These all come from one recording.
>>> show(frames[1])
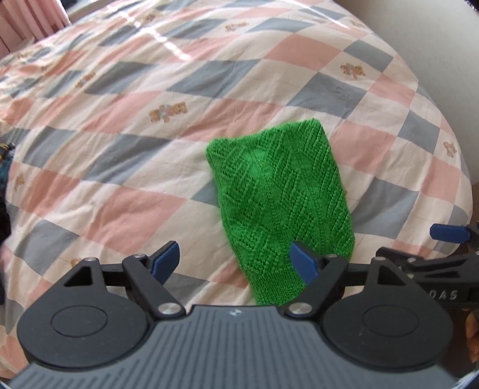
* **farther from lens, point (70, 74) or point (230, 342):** point (70, 74)
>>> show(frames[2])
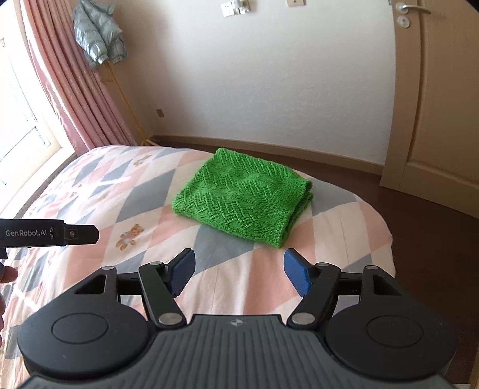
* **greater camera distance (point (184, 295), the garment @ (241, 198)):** garment @ (241, 198)
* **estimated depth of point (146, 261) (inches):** 18
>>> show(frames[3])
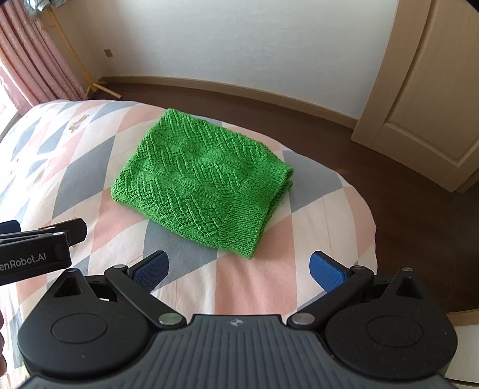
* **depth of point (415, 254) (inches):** 33
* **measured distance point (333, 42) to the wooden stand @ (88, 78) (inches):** 70
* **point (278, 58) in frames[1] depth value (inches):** 18
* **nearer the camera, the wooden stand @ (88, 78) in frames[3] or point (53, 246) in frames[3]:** point (53, 246) in frames[3]
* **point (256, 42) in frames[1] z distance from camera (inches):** 19
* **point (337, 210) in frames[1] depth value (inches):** 13
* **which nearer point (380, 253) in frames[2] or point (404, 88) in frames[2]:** point (380, 253) in frames[2]
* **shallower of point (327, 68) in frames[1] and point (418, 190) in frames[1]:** point (418, 190) in frames[1]
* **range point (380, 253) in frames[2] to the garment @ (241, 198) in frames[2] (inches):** 12
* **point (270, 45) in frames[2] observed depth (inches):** 40
